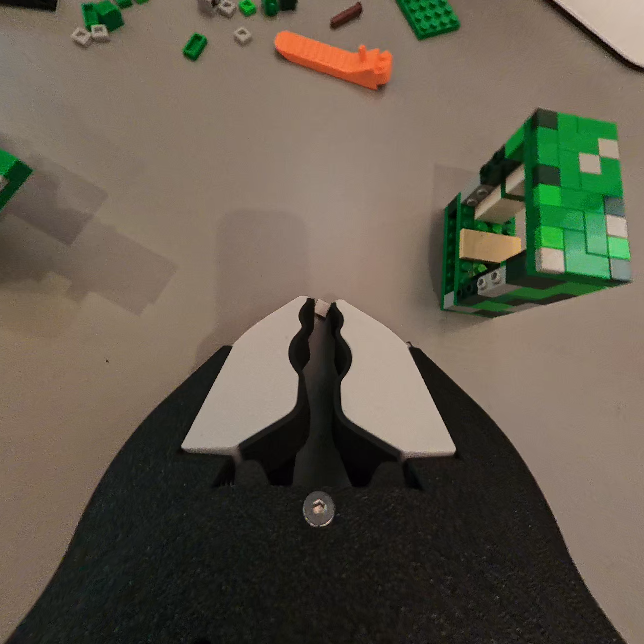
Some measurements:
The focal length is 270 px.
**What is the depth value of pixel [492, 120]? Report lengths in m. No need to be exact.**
0.18 m or so.

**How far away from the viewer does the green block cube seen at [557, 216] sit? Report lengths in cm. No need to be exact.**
9 cm or so.

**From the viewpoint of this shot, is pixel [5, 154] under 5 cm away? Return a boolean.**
False

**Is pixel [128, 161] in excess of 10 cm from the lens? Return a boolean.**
True

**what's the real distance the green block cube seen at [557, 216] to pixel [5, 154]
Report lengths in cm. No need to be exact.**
Approximately 19 cm.

